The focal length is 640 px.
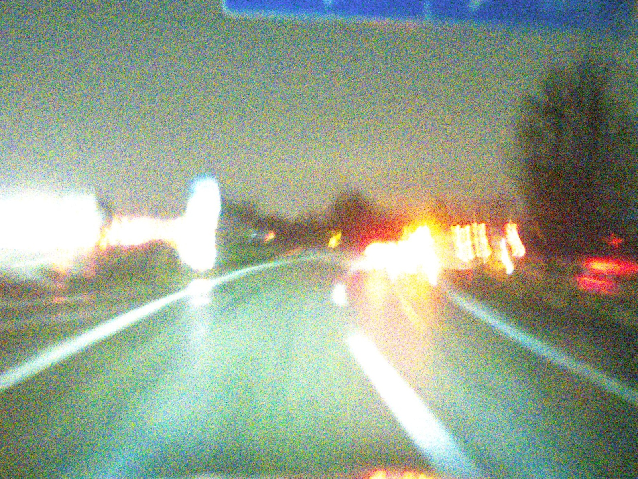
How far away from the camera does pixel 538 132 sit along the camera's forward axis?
31698 mm

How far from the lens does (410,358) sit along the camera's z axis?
8552 millimetres

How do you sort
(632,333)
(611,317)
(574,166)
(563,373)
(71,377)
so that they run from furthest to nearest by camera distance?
(574,166) → (611,317) → (632,333) → (563,373) → (71,377)

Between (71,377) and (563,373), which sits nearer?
(71,377)

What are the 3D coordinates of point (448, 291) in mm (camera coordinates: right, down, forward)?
(4254, 1628, 21265)

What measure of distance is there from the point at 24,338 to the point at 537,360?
7.33m

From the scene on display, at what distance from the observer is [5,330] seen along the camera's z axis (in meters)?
9.79

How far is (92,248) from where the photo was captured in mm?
50649

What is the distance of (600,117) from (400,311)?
73.8 ft

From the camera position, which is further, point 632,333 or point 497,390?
point 632,333

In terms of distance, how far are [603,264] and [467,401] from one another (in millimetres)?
11143

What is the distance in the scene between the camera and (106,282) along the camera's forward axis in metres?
18.7

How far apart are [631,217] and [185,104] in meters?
20.7

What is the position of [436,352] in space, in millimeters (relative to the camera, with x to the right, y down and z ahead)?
(1659, 1522, 9168)

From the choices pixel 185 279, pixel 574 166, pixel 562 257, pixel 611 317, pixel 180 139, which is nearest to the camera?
pixel 611 317

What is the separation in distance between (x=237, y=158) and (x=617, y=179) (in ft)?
55.9

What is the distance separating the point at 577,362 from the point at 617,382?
1.07 m

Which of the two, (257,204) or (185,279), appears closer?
(185,279)

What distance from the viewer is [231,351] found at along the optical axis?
8.78 meters

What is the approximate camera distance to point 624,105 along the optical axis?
3209 cm

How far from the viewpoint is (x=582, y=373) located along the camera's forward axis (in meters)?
8.15

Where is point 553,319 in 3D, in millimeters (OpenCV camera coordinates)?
(4882, 1584, 13555)

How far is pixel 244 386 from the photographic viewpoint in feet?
22.0
